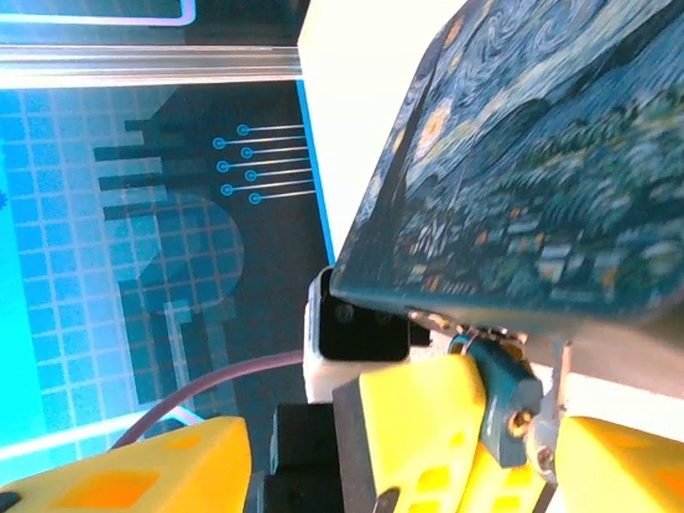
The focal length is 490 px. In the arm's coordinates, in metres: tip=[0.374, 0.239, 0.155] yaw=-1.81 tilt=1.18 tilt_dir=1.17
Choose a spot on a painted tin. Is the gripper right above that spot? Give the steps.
Painted tin: at (591, 145)
Going straight down, the gripper lands: right of the image
Offset right in the image ≈ 0.010 m (as if seen from straight overhead; perspective puts the point's pixel left of the landing spot)
Offset up in the image ≈ 0.055 m
Image right, in the arm's axes = (cos(yaw), sin(yaw)) = (cos(-1.81), sin(-1.81)) = (-0.237, -0.972)
Image up, in the arm's axes = (-sin(yaw), cos(yaw)) = (0.972, -0.237)
Move = offset right × image right + offset up × image up = 0.010 × (-0.237, -0.972) + 0.055 × (0.972, -0.237) = (0.051, -0.023) m
Target = tip + move = (0.374, 0.239) + (0.051, -0.023) = (0.425, 0.216) m
Distance to move = √(0.051² + (-0.023)²) = 0.056 m
Lined up (within 0.02 m)? 0.056 ≥ 0.02, so no
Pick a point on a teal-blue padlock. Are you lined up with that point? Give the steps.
Teal-blue padlock: at (505, 407)
Going straight down, the gripper lands: right of the image
Offset right in the image ≈ -0.010 m
Offset up in the image ≈ -0.008 m
Image right, in the arm's axes = (cos(yaw), sin(yaw)) = (cos(-1.81), sin(-1.81)) = (-0.237, -0.972)
Image up, in the arm's axes = (-sin(yaw), cos(yaw)) = (0.972, -0.237)
Move = offset right × image right + offset up × image up = -0.010 × (-0.237, -0.972) + (-0.008) × (0.972, -0.237) = (-0.005, 0.012) m
Target = tip + move = (0.374, 0.239) + (-0.005, 0.012) = (0.369, 0.251) m
Distance to move = √((-0.005)² + 0.012²) = 0.013 m
Lined up (within 0.02 m)? 0.013 < 0.02, so yes
